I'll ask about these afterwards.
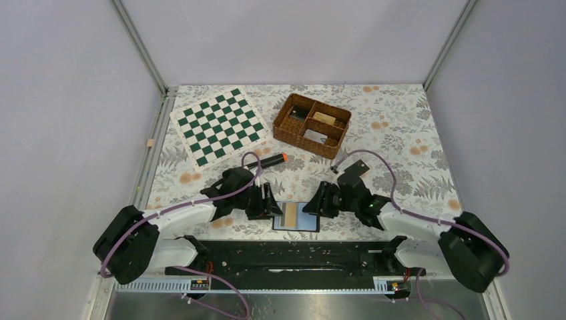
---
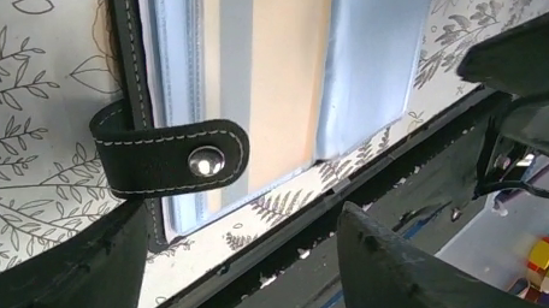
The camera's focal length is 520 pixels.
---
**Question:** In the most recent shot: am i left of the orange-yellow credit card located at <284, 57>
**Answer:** Yes

